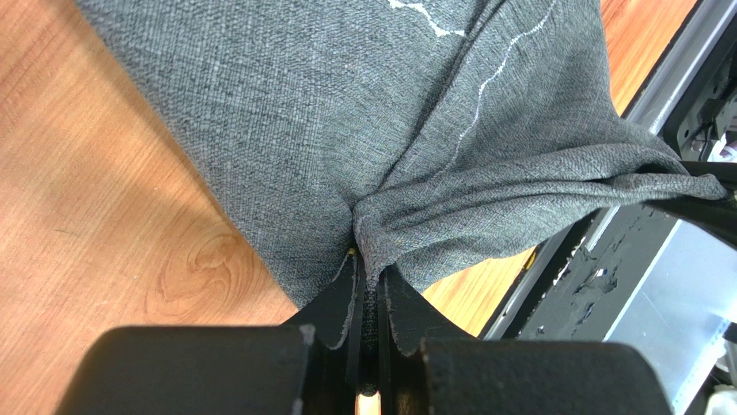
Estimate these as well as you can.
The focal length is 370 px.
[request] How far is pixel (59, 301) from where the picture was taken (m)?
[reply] About 0.109 meters.
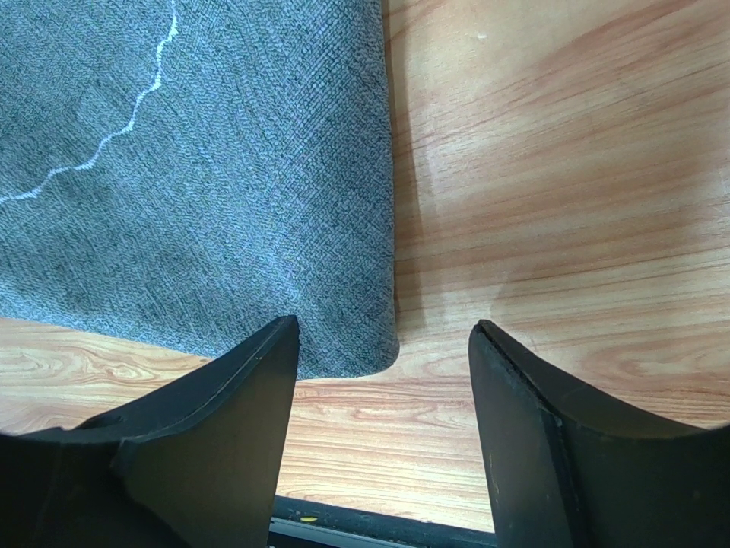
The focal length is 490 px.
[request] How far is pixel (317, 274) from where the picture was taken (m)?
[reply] About 0.157 meters.
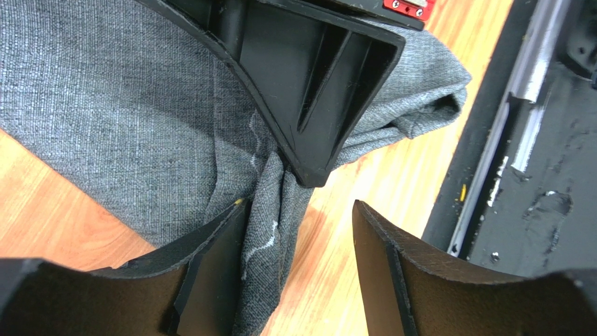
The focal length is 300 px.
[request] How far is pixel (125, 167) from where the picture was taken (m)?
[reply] About 0.147 meters.
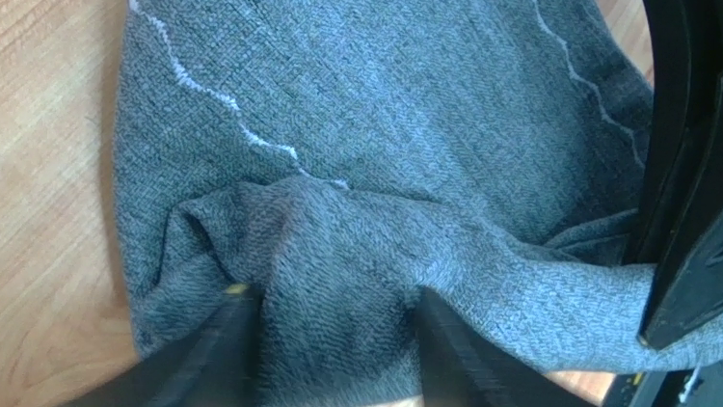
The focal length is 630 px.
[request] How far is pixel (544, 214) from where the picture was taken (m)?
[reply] About 0.226 meters.
